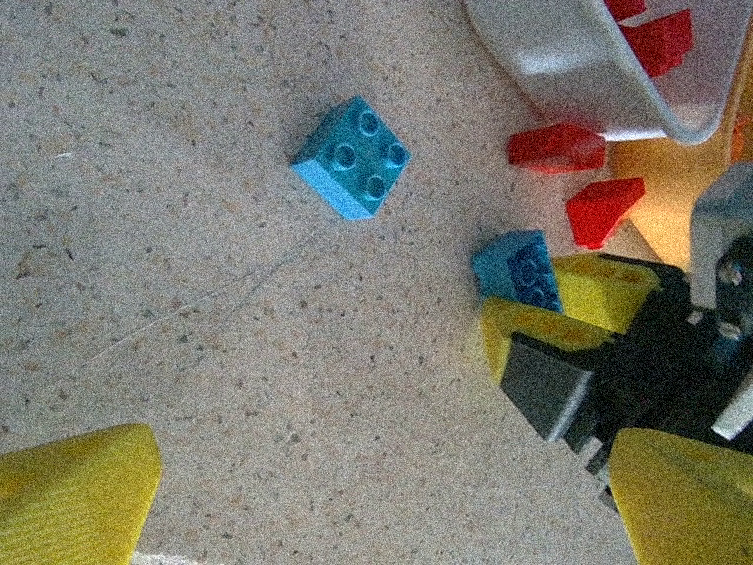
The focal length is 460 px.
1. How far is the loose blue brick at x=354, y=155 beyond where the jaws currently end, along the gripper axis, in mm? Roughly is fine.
93mm
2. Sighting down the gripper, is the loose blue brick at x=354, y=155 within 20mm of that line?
no
